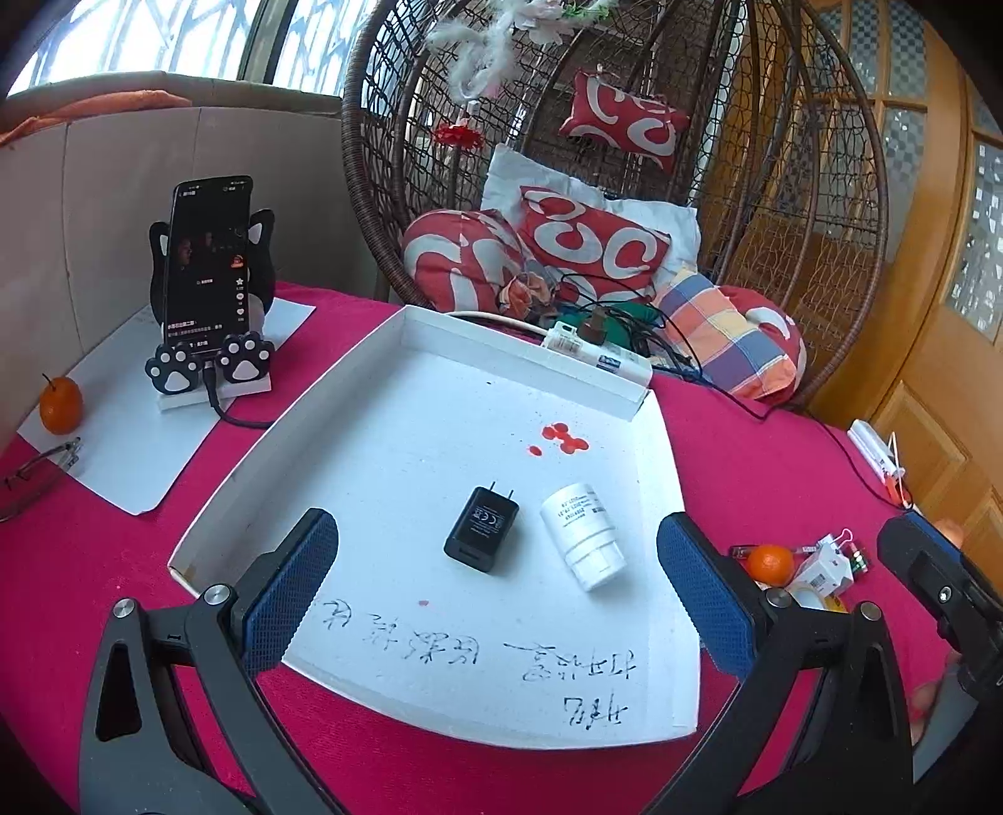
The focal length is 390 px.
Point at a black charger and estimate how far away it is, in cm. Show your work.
Location: (475, 538)
Opposite edges: (460, 514), (505, 536)
Size in pixels = √((505 - 460)² + (536 - 514)²) = 50 px
Real size ≈ 2.7 cm
Distance = focal length · real size / size in pixels = 390 · 2.7 / 50 = 21.1 cm
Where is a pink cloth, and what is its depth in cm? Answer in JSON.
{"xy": [775, 482], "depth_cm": 35.1}
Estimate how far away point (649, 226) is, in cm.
84.1
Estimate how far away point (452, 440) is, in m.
0.284
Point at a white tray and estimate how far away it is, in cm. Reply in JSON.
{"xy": [437, 409], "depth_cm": 30.7}
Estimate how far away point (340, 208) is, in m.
0.729
